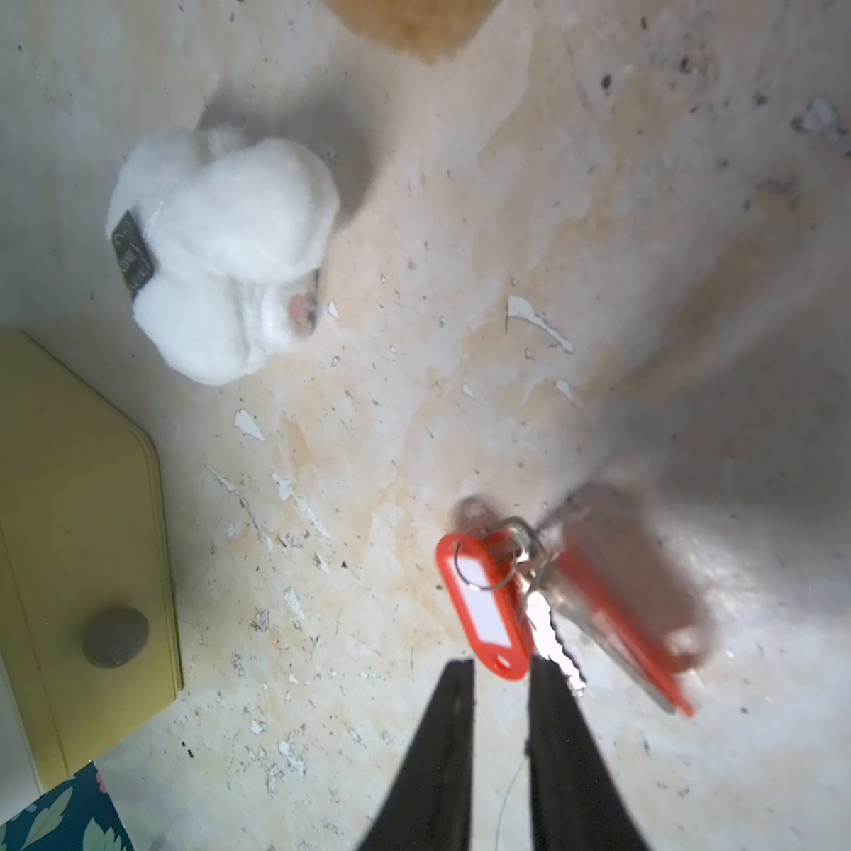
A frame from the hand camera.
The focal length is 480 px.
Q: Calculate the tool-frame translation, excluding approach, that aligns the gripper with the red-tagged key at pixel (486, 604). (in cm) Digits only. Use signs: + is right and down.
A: (-0.1, 2.2)
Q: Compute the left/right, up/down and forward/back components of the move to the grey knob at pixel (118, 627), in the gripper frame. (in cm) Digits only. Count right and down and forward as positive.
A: (-19.9, 12.0, 11.6)
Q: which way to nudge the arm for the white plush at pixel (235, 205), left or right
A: left
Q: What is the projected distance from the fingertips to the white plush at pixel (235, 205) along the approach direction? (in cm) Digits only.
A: 5.9
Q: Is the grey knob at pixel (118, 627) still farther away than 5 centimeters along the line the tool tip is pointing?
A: Yes.
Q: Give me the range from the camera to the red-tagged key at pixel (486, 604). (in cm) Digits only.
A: 14.1
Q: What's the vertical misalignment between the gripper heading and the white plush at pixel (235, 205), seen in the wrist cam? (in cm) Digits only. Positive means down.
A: -7.9
